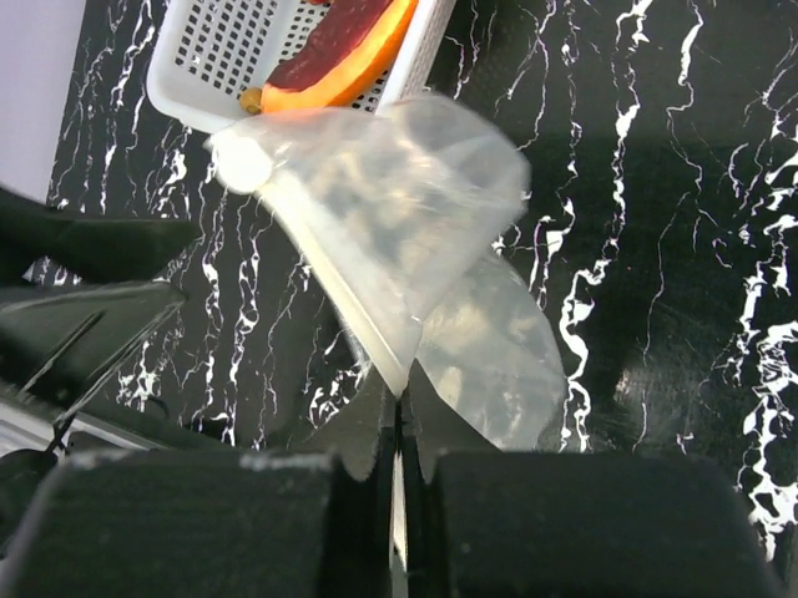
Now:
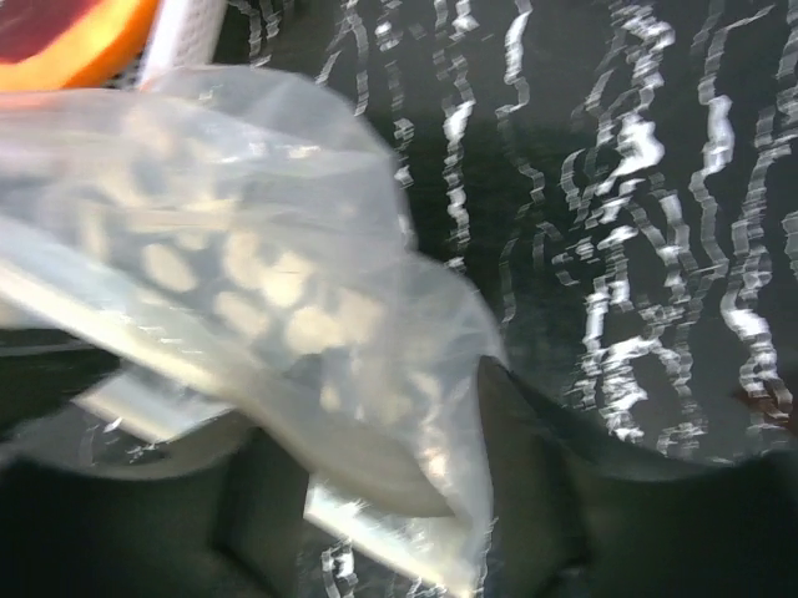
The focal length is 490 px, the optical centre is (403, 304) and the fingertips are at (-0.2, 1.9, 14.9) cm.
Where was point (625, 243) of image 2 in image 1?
[785, 232]
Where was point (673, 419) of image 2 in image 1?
out of view
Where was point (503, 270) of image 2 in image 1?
[660, 251]
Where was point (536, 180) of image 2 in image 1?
[698, 171]
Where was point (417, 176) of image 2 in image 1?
[582, 169]
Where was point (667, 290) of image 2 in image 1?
out of view
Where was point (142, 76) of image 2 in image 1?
[379, 100]
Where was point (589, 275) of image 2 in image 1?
[750, 259]
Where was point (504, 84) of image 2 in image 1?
[675, 87]
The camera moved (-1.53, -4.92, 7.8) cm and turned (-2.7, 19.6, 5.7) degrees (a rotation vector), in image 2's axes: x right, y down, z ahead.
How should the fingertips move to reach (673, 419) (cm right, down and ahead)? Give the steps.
In image 1: out of view, so can't triangulate
Estimated depth ≈ 33.0 cm
Right of the camera ≈ 18.4 cm
Down from the camera ≈ 7.8 cm
Offset = (right, down, depth) − fingertips = (18.4, 7.8, 33.0) − (-0.2, 1.9, 14.9) = (18.6, 5.9, 18.1) cm
Between the fingers? no
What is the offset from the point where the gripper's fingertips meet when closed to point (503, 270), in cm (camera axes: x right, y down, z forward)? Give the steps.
In image 1: (660, 251)
Lens distortion: small
Corrected for the turn = (660, 251) rotated by (2.7, -19.6, -5.7) degrees = (467, 219)
Shift in y = 219 − 270 = -51 px
Pixels from centre = 219 − 304 = -85 px
Depth = (focal length × move down − pixels from centre × move ahead) ÷ shift = (490 × (-4.92) − (-85) × 7.8) ÷ (-51) = (-2410.8 − (-663)) ÷ (-51) = -1747.8 ÷ (-51) = 34.3 cm
Right of the camera = (x − centre x) × depth ÷ focal length = (503 − 403) × 34.3 ÷ 490 = 7.0 cm
Down from the camera = (y − centre y) × depth ÷ focal length = (270 − 304) × 34.3 ÷ 490 = -2.4 cm
Offset = (right, down, depth) − fingertips = (7.0, -2.4, 34.3) − (-0.2, 1.9, 14.9) = (7.2, -4.3, 19.4) cm
Between the fingers? no
